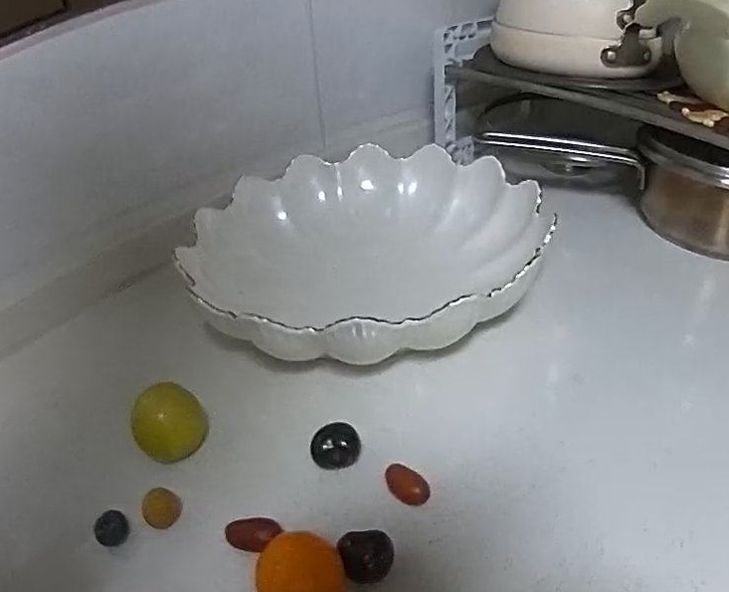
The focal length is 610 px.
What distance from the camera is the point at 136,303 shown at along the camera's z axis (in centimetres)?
53.1

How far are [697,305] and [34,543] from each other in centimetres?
51.2

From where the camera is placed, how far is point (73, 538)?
0.326 meters

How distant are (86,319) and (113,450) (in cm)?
18.4

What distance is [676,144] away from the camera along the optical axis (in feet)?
1.557

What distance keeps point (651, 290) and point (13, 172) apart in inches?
21.53

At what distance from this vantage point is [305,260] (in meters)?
0.531

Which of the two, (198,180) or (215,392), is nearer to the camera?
(215,392)

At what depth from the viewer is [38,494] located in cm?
35.8

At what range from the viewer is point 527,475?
324mm

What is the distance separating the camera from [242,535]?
30.2 cm

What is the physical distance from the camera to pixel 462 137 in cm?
66.8

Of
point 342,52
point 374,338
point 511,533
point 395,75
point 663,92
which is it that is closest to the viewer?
point 511,533

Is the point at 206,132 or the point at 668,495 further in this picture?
the point at 206,132

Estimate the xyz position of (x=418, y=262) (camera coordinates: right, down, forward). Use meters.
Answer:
(0.044, -0.028, 0.509)

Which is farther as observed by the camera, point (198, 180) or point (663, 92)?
point (198, 180)

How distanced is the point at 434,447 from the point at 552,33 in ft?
1.280

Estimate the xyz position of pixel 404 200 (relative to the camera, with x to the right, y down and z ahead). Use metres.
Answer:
(0.034, -0.088, 0.559)

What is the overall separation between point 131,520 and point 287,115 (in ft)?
1.386

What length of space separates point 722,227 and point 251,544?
454mm

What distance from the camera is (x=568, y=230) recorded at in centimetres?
54.7

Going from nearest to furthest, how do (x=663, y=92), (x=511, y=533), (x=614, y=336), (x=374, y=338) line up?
1. (x=511, y=533)
2. (x=374, y=338)
3. (x=614, y=336)
4. (x=663, y=92)

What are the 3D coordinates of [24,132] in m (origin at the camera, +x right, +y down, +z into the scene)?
(-0.293, -0.151, 0.455)
